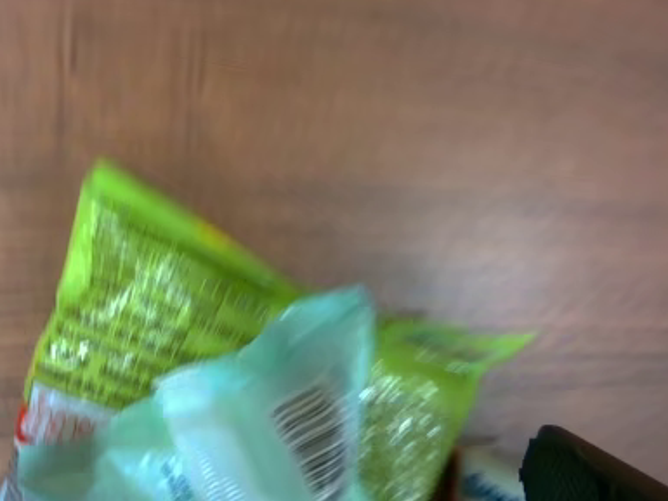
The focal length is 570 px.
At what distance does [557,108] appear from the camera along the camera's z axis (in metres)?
0.223

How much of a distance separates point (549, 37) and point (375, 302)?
11.9cm

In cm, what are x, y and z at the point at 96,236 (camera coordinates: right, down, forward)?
(-5.6, -0.3, 12.5)

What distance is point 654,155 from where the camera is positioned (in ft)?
0.810

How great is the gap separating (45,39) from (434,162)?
126 mm

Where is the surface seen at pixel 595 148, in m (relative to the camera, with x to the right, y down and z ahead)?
(0.098, -0.039, 0.232)

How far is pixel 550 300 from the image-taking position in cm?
22.4

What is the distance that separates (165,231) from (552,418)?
168mm

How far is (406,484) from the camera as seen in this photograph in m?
0.174

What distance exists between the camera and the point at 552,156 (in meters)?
0.222

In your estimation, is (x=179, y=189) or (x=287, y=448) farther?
(x=179, y=189)

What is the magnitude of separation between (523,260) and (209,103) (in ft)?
0.416

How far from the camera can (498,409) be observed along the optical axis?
21.3 cm

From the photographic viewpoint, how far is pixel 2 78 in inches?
5.31

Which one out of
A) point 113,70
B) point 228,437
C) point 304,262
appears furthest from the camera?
point 304,262

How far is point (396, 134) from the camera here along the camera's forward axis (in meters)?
0.191

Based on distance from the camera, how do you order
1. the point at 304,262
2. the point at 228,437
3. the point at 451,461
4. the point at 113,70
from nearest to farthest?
the point at 228,437 → the point at 113,70 → the point at 304,262 → the point at 451,461

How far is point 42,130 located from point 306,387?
95 millimetres

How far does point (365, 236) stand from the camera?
0.610 ft

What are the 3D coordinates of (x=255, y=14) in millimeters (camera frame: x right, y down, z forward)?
(-24, -70, 167)

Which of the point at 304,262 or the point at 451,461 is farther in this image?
the point at 451,461

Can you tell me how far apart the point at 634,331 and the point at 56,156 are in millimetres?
226
